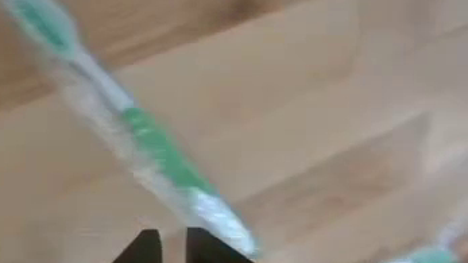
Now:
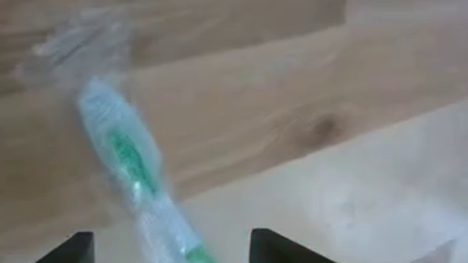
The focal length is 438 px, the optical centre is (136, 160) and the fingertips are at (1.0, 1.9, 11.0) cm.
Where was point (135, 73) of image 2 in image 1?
out of view
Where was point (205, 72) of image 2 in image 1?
out of view
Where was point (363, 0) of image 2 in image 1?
out of view
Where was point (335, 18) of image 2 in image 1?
out of view
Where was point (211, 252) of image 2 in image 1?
[152, 118]
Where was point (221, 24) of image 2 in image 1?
out of view
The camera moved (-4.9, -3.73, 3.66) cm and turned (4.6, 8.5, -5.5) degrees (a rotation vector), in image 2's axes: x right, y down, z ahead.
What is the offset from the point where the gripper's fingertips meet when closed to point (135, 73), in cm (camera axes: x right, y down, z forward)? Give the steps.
Same point in image 1: out of view, so can't triangulate
Estimated depth ≈ 11.9 cm
Right of the camera = (x − centre x) × depth ÷ focal length = (135 − 136) × 11.9 ÷ 438 = 0.0 cm
Down from the camera = (y − centre y) × depth ÷ focal length = (73 − 160) × 11.9 ÷ 438 = -2.4 cm
Offset = (right, down, depth) − fingertips = (0.0, -2.4, 11.9) − (1.0, 1.9, 11.0) = (-1.0, -4.3, 0.9) cm
Between the fingers? no
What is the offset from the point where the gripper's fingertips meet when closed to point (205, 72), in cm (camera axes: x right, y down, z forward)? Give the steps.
Same point in image 1: out of view, so can't triangulate
Estimated depth ≈ 12.9 cm
Right of the camera = (x − centre x) × depth ÷ focal length = (205 − 136) × 12.9 ÷ 438 = 2.0 cm
Down from the camera = (y − centre y) × depth ÷ focal length = (72 − 160) × 12.9 ÷ 438 = -2.6 cm
Offset = (right, down, depth) − fingertips = (2.0, -2.6, 12.9) − (1.0, 1.9, 11.0) = (1.0, -4.5, 1.9) cm
Between the fingers? no
